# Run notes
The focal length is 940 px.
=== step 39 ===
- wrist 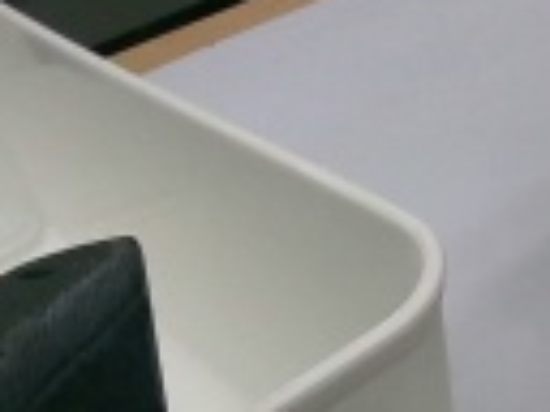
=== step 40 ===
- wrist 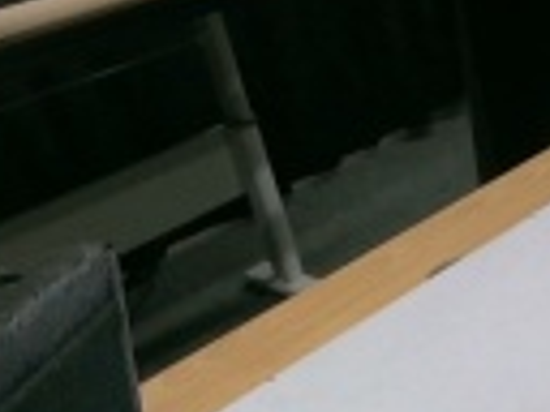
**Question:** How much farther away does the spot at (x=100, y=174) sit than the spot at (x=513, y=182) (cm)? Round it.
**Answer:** roughly 157 centimeters

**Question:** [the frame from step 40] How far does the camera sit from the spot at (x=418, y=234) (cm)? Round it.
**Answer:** roughly 63 centimeters

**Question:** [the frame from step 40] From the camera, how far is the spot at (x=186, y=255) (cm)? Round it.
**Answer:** roughly 242 centimeters

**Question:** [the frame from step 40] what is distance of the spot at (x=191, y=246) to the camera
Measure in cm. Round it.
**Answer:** roughly 247 centimeters

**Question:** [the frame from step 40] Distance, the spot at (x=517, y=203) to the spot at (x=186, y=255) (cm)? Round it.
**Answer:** roughly 184 centimeters

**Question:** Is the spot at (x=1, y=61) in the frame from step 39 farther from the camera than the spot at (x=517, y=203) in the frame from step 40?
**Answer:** no

